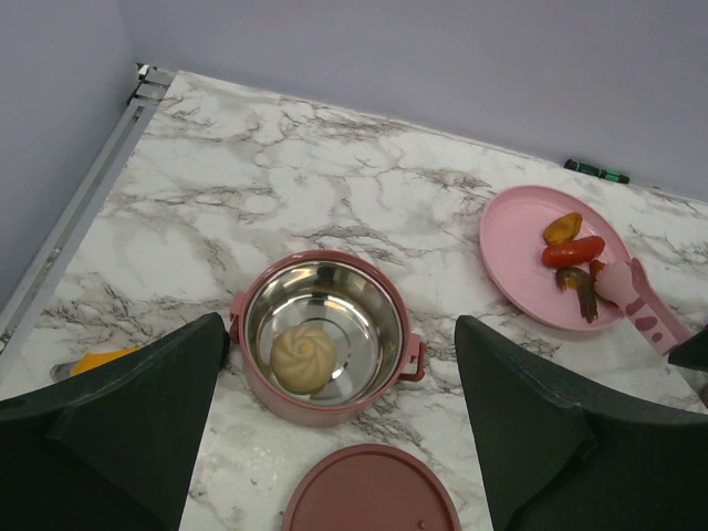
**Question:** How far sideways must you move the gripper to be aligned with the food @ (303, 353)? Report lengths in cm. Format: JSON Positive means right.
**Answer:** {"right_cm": -3.9}

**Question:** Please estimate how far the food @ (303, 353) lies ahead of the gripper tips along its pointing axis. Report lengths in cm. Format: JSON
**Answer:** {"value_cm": 10.3}

